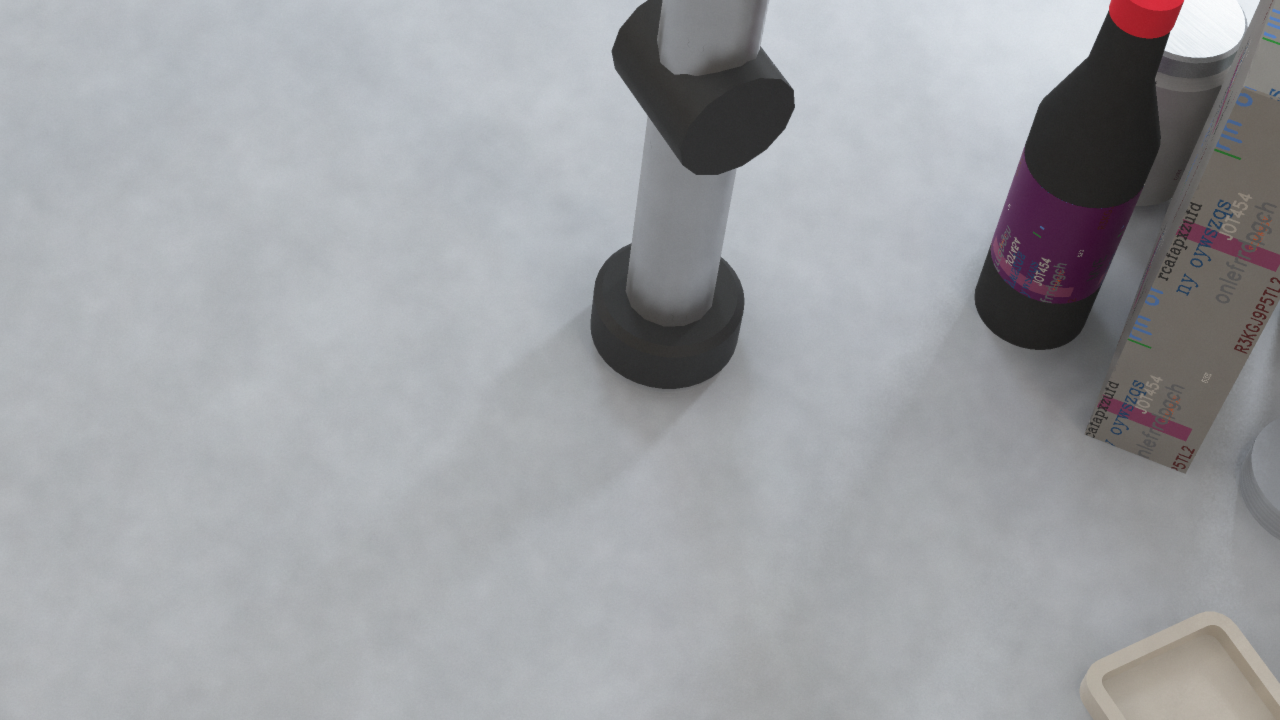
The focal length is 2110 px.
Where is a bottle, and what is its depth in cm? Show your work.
Location: (1077, 183)
Opposite edges: (1024, 146), (1142, 188)
Apparent size = √((1142 − 1024)² + (188 − 146)²) = 125 px
Physical size ≈ 5.9 cm
Distance from the camera = focal length × physical size ÷ apparent size = 2110 × 5.9 ÷ 125 = 99.6 cm
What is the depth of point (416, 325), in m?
1.071
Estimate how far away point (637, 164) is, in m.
1.146
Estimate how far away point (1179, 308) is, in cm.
96.9
